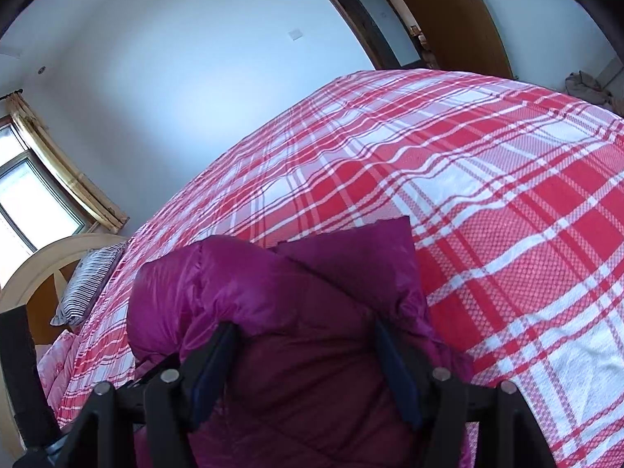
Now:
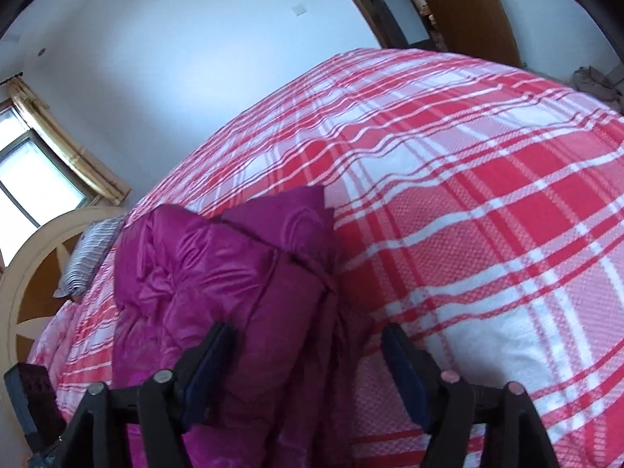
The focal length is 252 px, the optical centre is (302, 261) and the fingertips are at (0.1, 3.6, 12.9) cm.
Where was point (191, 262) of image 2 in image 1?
[250, 309]
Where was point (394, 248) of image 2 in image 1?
[480, 278]
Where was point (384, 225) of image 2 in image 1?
[460, 252]
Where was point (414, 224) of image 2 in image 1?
[493, 250]
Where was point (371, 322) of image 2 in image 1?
[472, 362]
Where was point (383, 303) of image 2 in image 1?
[481, 339]
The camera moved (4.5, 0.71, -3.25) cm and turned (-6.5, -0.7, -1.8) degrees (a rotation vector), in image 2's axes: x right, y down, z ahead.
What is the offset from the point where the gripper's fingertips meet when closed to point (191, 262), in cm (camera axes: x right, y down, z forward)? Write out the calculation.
Match in image 1: (250, 309)
Lens distortion: too large to triangulate
Depth ≈ 13.9 cm
Right of the camera ≈ -6.6 cm
Down from the camera ≈ 0.0 cm
Offset = (right, down, depth) − fingertips = (-6.6, 0.0, 13.9) − (0.1, 3.6, 12.9) = (-6.7, -3.6, 1.0) cm
If I closed now, would that point be between the fingertips? no
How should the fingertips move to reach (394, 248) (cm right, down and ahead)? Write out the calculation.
Match in image 1: (480, 278)
Lens distortion: too large to triangulate
Depth ≈ 14.9 cm
Right of the camera ≈ 5.7 cm
Down from the camera ≈ -0.8 cm
Offset = (right, down, depth) − fingertips = (5.7, -0.8, 14.9) − (0.1, 3.6, 12.9) = (5.6, -4.4, 2.0) cm
If I closed now, would that point be between the fingertips? no
